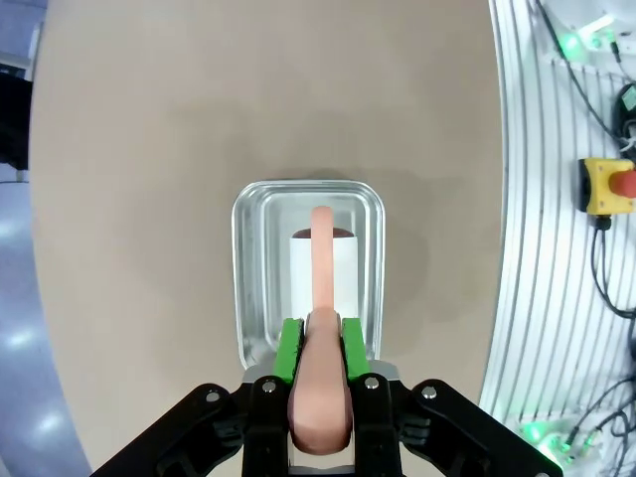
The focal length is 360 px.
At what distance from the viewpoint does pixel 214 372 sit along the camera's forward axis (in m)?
0.388

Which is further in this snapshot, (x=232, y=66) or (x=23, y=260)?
(x=23, y=260)

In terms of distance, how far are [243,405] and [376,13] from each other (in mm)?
354

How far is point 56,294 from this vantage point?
40.9 centimetres

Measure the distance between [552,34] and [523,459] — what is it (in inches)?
22.50

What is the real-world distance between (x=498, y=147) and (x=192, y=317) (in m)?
0.365

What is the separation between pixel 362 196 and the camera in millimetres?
288

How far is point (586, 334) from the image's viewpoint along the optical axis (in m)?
0.461

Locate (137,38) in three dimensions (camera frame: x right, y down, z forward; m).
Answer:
(-0.213, -0.243, 0.341)

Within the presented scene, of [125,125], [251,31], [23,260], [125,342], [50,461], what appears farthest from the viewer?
[50,461]

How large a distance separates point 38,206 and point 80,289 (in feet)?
0.449

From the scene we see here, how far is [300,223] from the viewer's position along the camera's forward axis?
346 mm

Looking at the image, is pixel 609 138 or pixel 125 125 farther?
pixel 609 138

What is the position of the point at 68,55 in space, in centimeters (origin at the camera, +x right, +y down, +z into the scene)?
(-33.7, -25.6, 35.7)

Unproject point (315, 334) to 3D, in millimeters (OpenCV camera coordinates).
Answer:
(-1, 36, 140)

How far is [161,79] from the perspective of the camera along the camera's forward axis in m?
0.345

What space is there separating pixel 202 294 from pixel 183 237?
65 millimetres

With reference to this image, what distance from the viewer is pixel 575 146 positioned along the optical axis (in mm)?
426

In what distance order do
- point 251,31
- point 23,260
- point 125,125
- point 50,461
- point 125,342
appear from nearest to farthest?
point 251,31
point 125,125
point 125,342
point 23,260
point 50,461

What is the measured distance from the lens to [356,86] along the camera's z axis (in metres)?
0.320

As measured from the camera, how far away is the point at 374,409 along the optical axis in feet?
0.317

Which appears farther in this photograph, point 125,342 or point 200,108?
point 125,342

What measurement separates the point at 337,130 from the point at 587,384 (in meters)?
0.594
